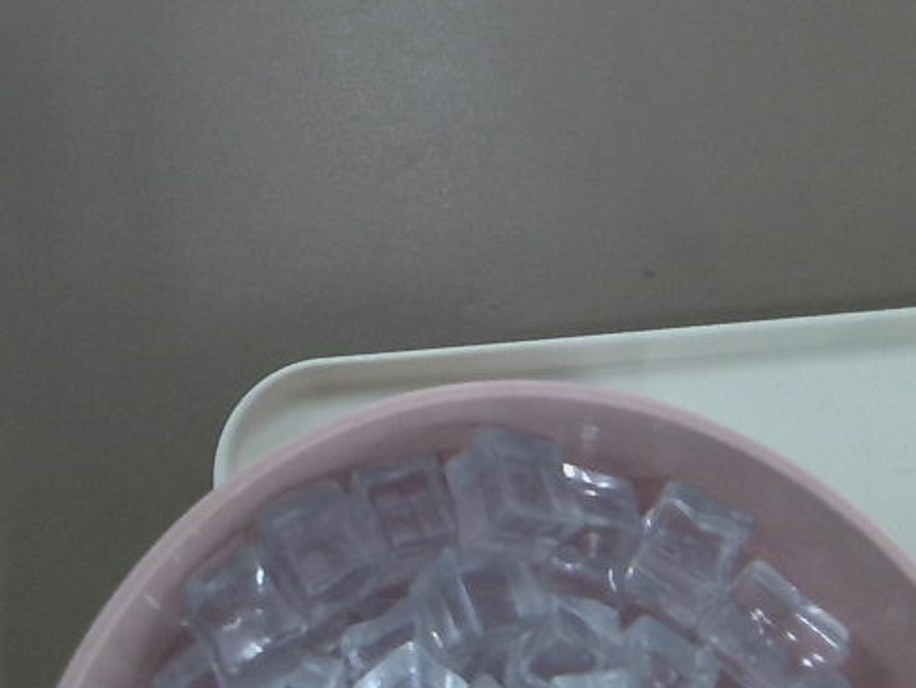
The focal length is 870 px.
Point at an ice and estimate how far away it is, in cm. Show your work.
Pixel: (687, 560)
Edges: (659, 615), (711, 497)
Span in the image = √((711 - 659)² + (615 - 497)²) = 129 px
True span ≈ 3.0 cm
Depth = focal length × true span / span in the image = 870 × 3.0 / 129 = 20.2 cm
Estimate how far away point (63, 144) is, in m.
0.309
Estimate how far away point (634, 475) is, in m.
0.204
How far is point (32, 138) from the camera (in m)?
0.309
